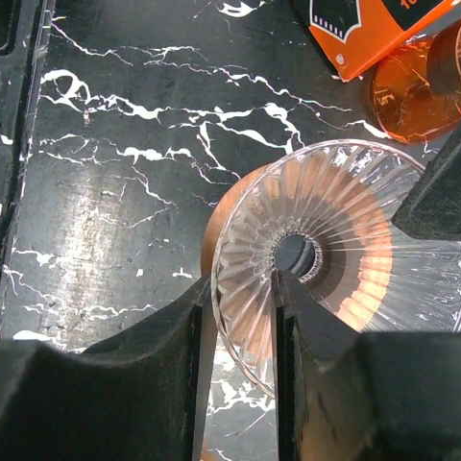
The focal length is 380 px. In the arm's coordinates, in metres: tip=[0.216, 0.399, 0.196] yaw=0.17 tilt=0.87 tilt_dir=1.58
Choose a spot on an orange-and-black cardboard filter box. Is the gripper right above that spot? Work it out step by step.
Orange-and-black cardboard filter box: at (355, 33)
Spot straight below the gripper: (238, 271)
Offset right in the picture ≈ 0.102 m
Offset up in the picture ≈ 0.164 m
Picture right, in the arm's axes = (cos(yaw), sin(yaw)) = (cos(0.17), sin(0.17)) = (0.986, 0.169)
Picture up, in the arm's axes = (-sin(yaw), cos(yaw)) = (-0.169, 0.986)
Move = offset right · picture right + offset up · picture up = 0.102 · (0.986, 0.169) + 0.164 · (-0.169, 0.986) = (0.073, 0.179) m
Target = tip + move = (0.216, 0.399) + (0.073, 0.179) = (0.289, 0.578) m
Distance to move = √(0.073² + 0.179²) = 0.193 m
Lined up (within 0.02 m)? 0.193 ≥ 0.02, so no
